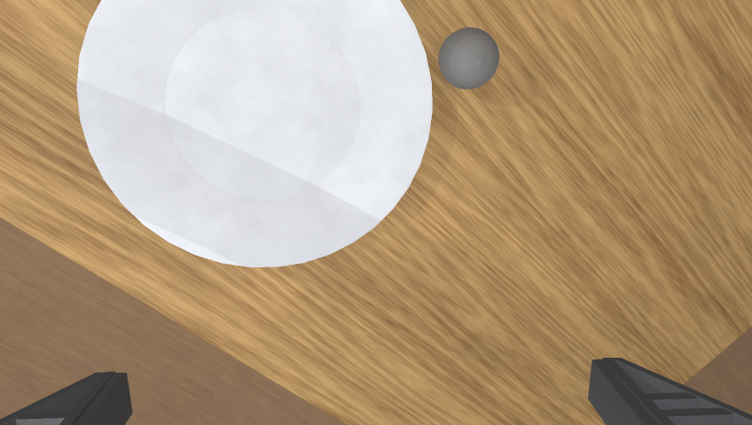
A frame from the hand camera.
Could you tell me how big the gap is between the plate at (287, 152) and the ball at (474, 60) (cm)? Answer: 0.8
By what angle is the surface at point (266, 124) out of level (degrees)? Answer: 0
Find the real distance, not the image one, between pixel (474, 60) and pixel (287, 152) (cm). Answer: 15.0
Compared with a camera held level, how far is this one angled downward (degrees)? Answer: 65
